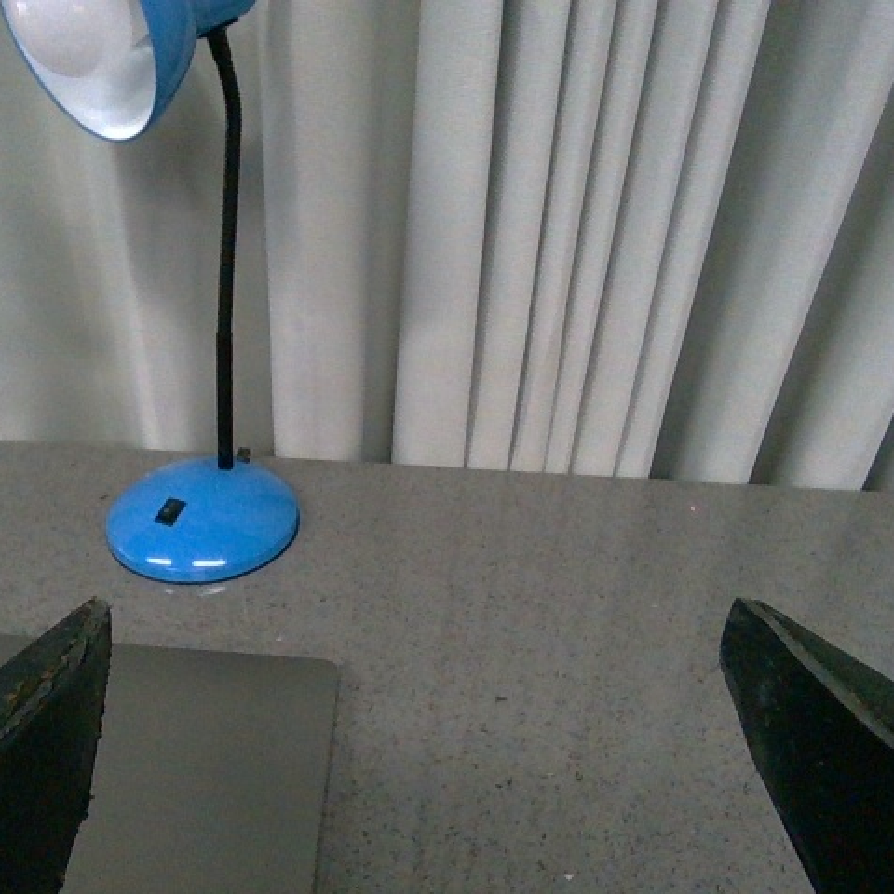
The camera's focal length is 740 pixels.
Move the jaws to point at the laptop at 215,744: how far each way?
Answer:
The offset is 0.075 m left and 0.247 m down.
Would the laptop at 215,744 remain out ahead of the end effector after it moves 0.09 m forward? Yes or no?
Answer:
yes
